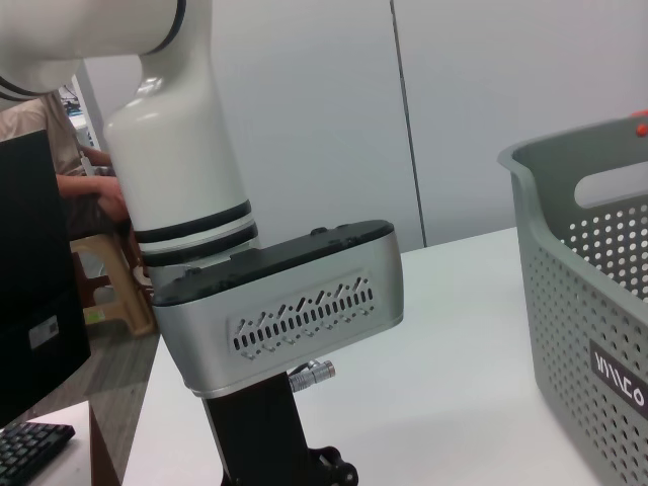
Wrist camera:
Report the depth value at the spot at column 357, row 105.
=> 30.8 inches.
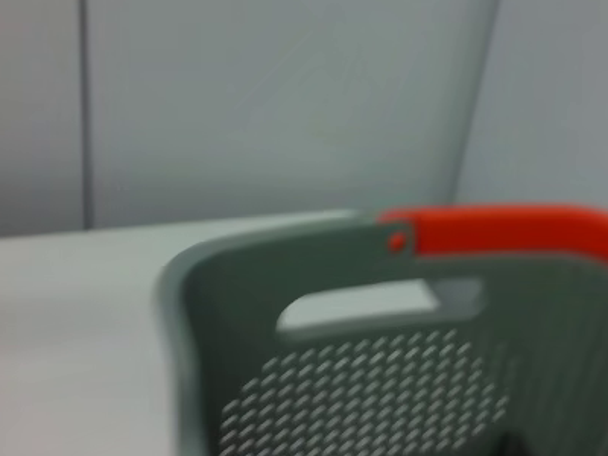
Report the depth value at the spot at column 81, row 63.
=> 27.8 inches.
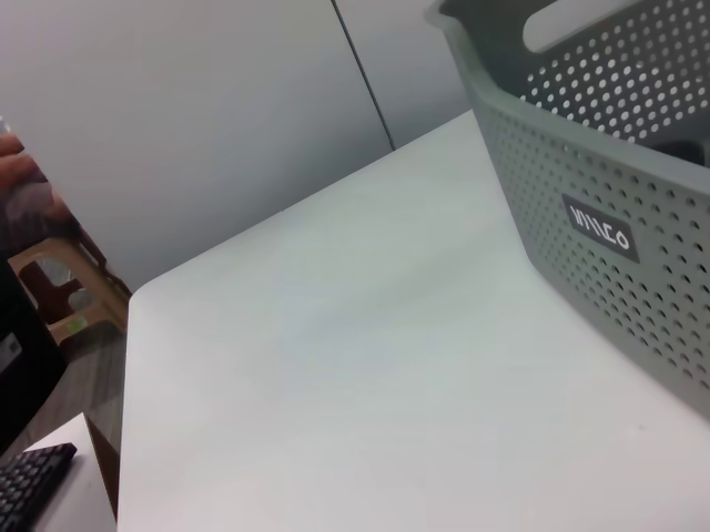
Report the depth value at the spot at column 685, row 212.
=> 9.9 inches.
